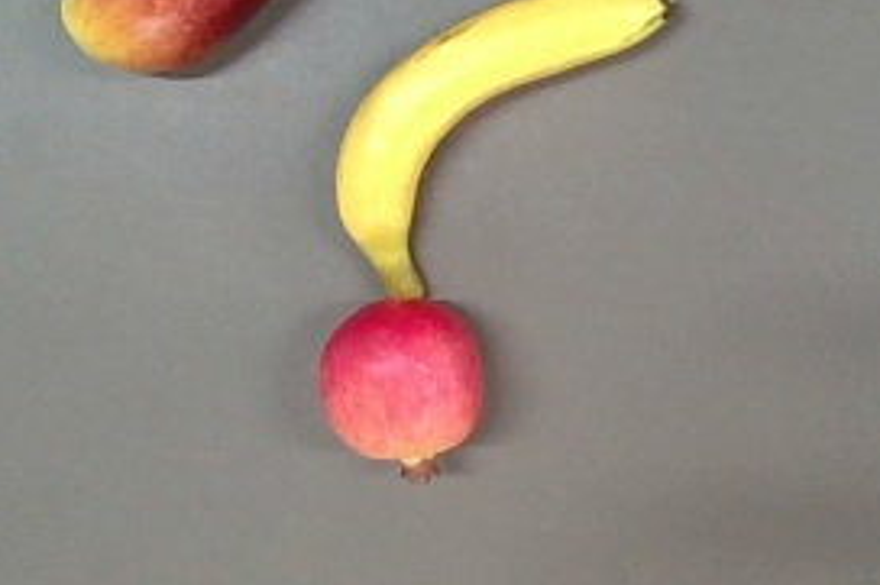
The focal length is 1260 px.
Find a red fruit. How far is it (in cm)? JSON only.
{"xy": [406, 389], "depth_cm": 57.2}
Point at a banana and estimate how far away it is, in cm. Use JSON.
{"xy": [548, 33], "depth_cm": 56.7}
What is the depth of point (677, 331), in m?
0.631
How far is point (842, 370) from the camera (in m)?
0.633
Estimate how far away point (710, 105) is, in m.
0.606
